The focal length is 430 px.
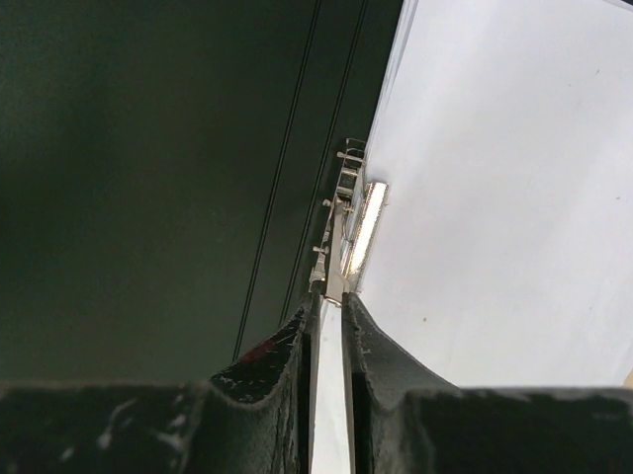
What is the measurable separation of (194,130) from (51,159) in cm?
6.4

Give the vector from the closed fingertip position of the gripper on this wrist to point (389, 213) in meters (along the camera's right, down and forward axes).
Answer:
(0.033, -0.034, 0.073)

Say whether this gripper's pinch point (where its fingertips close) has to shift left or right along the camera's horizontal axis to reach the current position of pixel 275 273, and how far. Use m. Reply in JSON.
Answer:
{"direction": "left", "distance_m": 0.026}

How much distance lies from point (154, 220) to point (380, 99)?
12.3 cm

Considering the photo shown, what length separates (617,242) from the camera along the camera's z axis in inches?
9.57

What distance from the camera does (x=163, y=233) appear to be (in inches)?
8.37

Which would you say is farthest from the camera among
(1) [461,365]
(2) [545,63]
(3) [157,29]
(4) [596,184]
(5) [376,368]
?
(1) [461,365]

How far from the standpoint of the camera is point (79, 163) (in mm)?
199

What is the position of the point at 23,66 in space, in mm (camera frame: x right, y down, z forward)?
(-123, -71, 185)

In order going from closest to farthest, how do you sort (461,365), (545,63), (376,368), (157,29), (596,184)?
1. (376,368)
2. (157,29)
3. (545,63)
4. (596,184)
5. (461,365)

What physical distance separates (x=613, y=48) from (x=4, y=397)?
0.270 meters

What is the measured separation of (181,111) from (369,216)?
0.103 metres

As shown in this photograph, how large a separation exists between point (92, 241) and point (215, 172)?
0.068 m

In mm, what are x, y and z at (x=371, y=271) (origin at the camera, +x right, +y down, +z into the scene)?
(30, 19, 231)

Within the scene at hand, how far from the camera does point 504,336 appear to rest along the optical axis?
0.834 feet

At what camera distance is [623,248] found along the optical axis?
0.245 metres

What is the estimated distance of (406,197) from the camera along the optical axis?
0.220 meters

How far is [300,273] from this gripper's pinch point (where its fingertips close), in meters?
0.079

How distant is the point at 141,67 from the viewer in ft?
0.622

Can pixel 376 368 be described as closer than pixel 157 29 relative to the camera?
Yes

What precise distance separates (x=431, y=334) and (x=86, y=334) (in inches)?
7.37

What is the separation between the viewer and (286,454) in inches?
2.66

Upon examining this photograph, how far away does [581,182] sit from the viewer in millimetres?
229

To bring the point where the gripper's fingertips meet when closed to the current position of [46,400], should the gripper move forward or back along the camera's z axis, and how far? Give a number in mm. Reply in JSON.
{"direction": "back", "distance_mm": 115}

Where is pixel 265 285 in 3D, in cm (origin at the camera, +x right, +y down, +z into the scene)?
(-2.6, 2.6, 22.7)

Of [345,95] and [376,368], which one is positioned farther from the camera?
[345,95]

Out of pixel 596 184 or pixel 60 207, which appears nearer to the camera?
pixel 60 207
